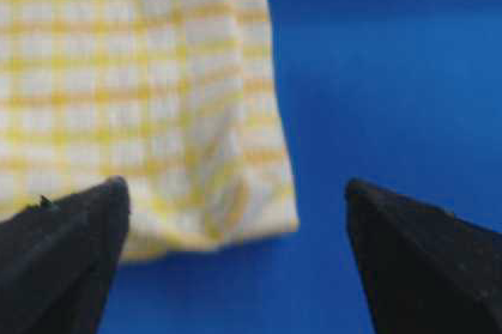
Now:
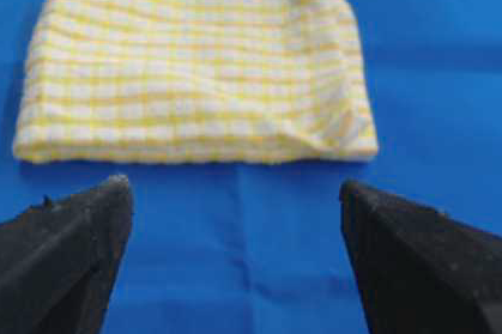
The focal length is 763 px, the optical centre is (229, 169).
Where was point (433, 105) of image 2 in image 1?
[388, 112]
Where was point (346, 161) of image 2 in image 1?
[245, 249]
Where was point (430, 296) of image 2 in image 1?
on the gripper
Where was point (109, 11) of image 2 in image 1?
out of view
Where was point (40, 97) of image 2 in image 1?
out of view
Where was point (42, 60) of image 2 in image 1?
out of view
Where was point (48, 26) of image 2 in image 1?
out of view
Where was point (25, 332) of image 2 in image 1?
on the gripper
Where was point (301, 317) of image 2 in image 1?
out of view
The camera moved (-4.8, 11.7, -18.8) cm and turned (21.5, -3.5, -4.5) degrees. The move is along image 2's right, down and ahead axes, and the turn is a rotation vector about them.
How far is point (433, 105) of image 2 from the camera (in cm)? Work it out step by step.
Same point in image 1: (388, 112)
Lens distortion: small
Corrected for the turn = (388, 112) rotated by (-21.5, 3.5, 4.5) degrees = (439, 423)
Disparity in y = 423 - 105 = 318 px
Pixels from centre = 423 - 169 = 254 px
Depth = (focal length * move down - pixels from centre * move ahead) / disparity = (763 * 11.7 - 254 * (-18.8)) / 318 = (8927.1 - (-4775.2)) / 318 = 13702.3 / 318 = 43.1 cm
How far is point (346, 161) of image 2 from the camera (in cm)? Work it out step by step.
Same point in image 1: (245, 249)
Lens distortion: small
Corrected for the turn = (245, 249) rotated by (-21.5, 3.5, 4.5) degrees = (278, 570)
Disparity in y = 570 - 161 = 409 px
Pixels from centre = 570 - 169 = 401 px
Depth = (focal length * move down - pixels from centre * move ahead) / disparity = (763 * 11.7 - 401 * (-18.8)) / 409 = (8927.1 - (-7538.8)) / 409 = 16465.9 / 409 = 40.3 cm
